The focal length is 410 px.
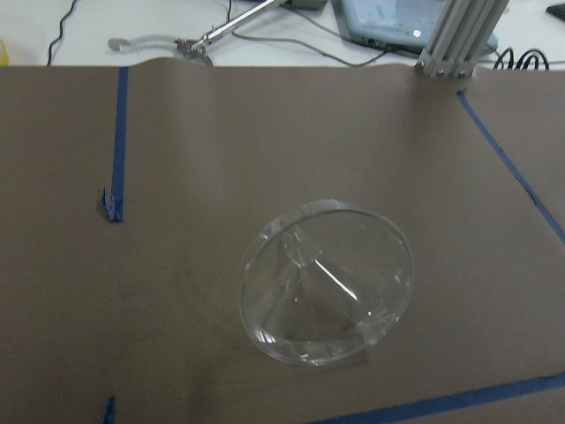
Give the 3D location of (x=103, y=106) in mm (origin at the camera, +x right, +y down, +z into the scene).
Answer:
(-170, -102, 389)

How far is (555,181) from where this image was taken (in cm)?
40.7

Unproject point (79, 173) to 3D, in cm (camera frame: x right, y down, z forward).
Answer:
(-17.0, -3.4, 34.3)

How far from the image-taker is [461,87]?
48.5 cm

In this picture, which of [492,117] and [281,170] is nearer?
[281,170]

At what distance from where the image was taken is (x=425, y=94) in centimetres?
46.6

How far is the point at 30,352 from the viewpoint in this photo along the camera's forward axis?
25.8 cm

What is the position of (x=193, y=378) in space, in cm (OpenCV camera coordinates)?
(-5.7, 10.6, 26.4)

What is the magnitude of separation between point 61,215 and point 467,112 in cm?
41.9

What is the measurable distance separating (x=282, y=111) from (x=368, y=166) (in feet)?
0.343

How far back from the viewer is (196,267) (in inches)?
12.07

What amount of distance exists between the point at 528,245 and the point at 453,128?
0.147 m

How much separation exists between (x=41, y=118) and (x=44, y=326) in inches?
7.90

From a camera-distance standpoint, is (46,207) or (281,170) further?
(281,170)

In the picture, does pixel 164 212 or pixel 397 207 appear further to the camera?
pixel 397 207

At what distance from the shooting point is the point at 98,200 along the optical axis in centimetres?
33.1

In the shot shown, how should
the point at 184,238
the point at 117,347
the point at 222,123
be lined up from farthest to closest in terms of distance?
the point at 222,123 → the point at 184,238 → the point at 117,347

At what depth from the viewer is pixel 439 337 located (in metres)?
0.299

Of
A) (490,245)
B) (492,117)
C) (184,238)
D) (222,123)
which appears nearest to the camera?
(184,238)

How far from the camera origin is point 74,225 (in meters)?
0.316

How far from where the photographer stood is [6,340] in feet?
0.854

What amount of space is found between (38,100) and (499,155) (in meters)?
0.455

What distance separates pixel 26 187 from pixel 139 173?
88mm
